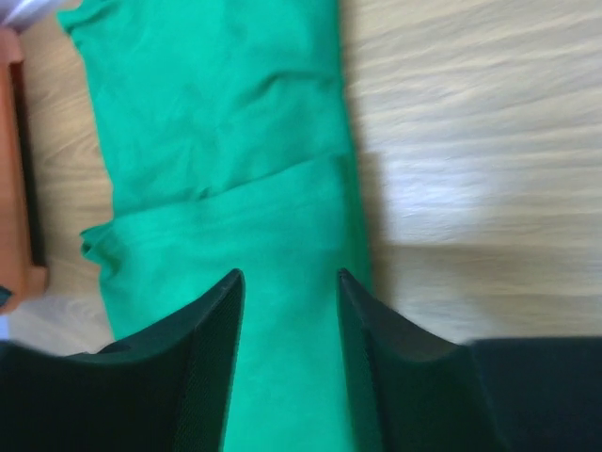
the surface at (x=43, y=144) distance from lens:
41.2 cm
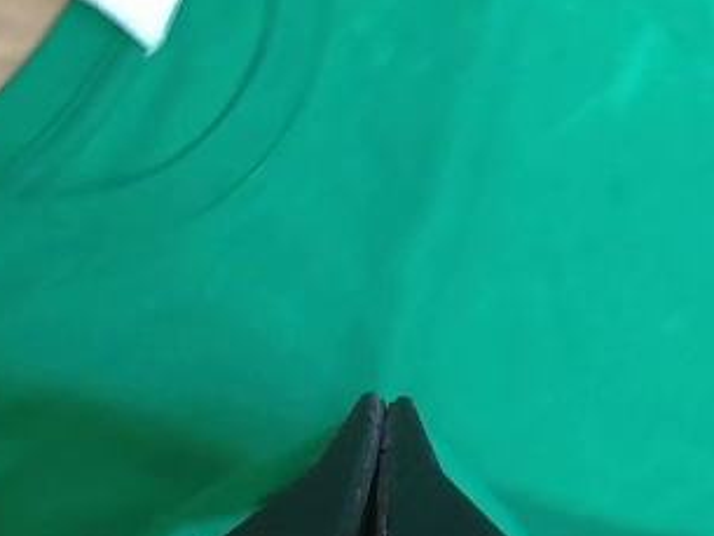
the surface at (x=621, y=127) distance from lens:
39.2 cm
